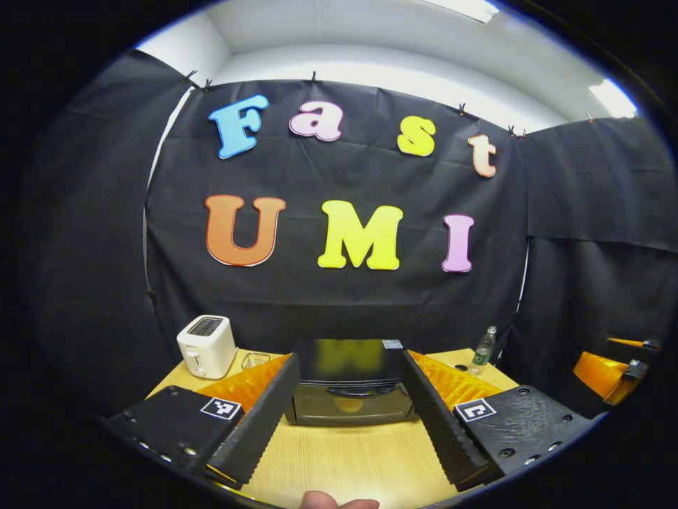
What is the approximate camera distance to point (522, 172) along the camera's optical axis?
0.874 m

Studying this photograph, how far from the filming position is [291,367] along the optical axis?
0.411 feet

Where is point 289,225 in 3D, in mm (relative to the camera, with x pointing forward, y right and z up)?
(845, -192, 124)

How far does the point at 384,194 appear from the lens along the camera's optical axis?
35.04 inches

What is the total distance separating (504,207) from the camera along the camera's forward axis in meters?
0.892

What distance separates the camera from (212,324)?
0.585 m

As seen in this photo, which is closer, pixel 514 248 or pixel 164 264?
pixel 164 264

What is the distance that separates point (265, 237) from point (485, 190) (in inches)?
40.78

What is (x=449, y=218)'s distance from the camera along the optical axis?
2.929ft

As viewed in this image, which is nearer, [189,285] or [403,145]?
[189,285]

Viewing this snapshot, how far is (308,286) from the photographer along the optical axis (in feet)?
2.766

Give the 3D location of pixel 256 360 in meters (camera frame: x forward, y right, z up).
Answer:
(0.648, -0.288, -0.401)

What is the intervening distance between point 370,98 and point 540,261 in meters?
1.226

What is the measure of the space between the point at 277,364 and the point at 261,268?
73.8 centimetres

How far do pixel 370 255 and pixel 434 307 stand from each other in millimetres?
382

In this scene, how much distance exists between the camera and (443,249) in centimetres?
90.4

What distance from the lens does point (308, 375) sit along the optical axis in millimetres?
381

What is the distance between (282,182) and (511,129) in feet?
4.639

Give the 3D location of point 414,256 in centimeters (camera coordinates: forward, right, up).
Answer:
(89.9, 31.4, -0.7)

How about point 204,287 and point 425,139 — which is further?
point 425,139

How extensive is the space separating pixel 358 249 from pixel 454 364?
0.631 meters
